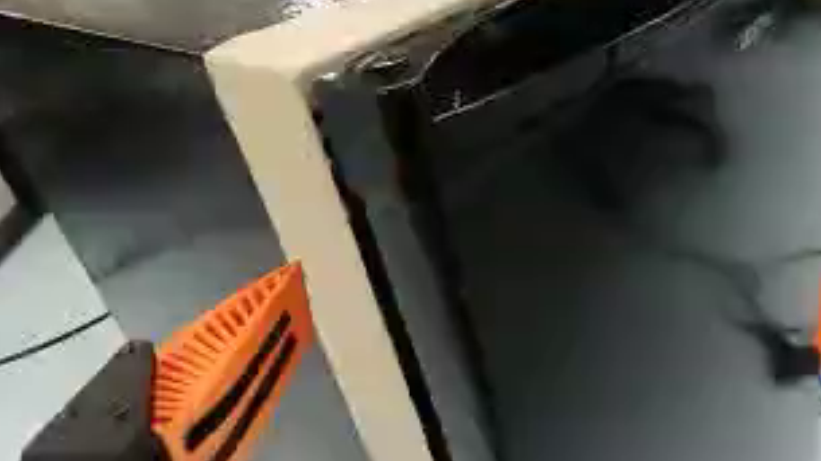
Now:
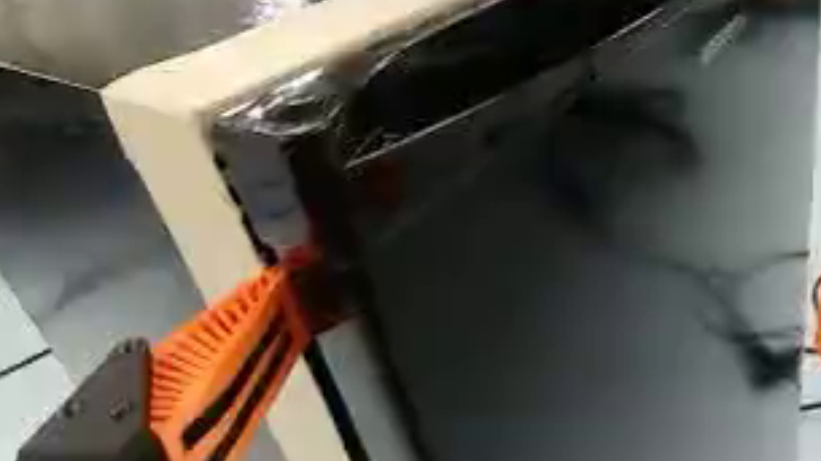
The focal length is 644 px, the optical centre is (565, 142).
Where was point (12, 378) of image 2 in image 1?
[64, 346]
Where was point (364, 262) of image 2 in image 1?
[442, 210]
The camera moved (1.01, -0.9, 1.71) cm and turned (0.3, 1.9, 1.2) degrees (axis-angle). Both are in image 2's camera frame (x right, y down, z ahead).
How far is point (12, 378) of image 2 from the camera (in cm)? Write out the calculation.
In image 1: (64, 346)
Lens distortion: too large to triangulate
Depth ≈ 123.8 cm
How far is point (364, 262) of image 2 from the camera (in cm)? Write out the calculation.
In image 1: (442, 210)
Lens distortion: small
Corrected for the turn = (442, 210) rotated by (-0.3, -1.9, -1.2) degrees = (421, 217)
Disparity in x = 421 - 364 = 57 px
Pixels from centre = 421 - 565 = -144 px
Depth = (focal length · move right - pixels from centre · move ahead) / disparity = (644 · 1.01 - (-144) · 1.71) / 57 = (650.44 - (-246.24)) / 57 = 896.68 / 57 = 15.7 cm
